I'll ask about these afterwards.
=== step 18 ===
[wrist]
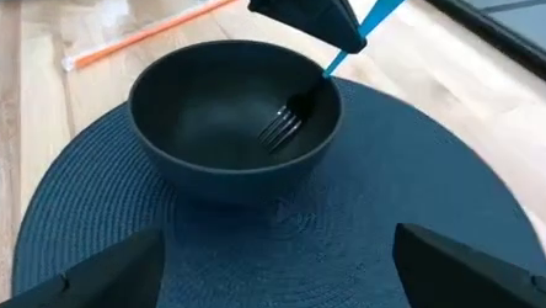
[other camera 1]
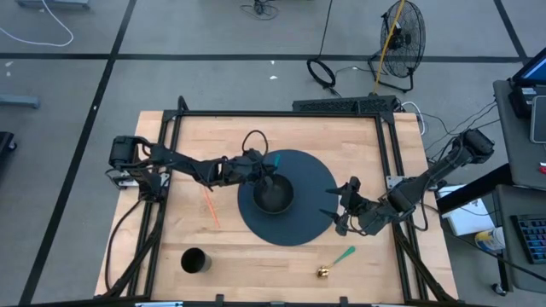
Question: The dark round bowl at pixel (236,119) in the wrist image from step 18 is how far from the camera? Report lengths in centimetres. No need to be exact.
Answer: 35 cm

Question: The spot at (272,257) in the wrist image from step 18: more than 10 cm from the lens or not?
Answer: yes

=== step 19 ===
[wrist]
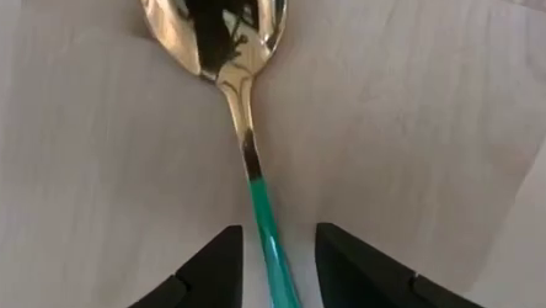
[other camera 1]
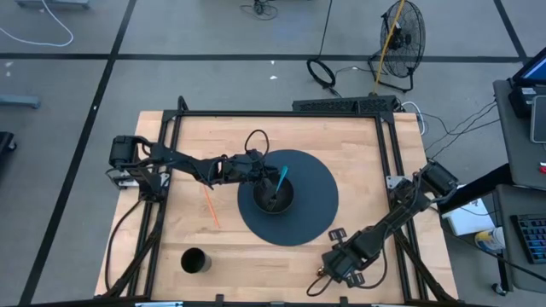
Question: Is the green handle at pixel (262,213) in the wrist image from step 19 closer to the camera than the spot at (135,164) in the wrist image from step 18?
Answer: yes

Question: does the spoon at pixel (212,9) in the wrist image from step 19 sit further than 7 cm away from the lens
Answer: yes

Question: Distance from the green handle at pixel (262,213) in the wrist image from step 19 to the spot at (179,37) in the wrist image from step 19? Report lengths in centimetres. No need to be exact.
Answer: 5 cm

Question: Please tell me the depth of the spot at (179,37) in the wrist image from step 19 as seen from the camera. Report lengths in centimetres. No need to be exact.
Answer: 10 cm

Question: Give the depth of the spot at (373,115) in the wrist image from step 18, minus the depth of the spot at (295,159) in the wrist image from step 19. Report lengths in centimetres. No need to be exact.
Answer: 29 cm

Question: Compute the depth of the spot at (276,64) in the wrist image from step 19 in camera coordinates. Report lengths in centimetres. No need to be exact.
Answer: 10 cm

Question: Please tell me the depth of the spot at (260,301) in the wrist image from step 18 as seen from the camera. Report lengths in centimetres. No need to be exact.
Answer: 25 cm

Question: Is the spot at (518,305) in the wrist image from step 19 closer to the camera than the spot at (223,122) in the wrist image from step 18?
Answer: yes

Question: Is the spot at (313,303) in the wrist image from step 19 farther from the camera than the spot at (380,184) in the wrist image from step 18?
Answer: no

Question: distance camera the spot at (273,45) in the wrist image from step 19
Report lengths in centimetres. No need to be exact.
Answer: 10 cm

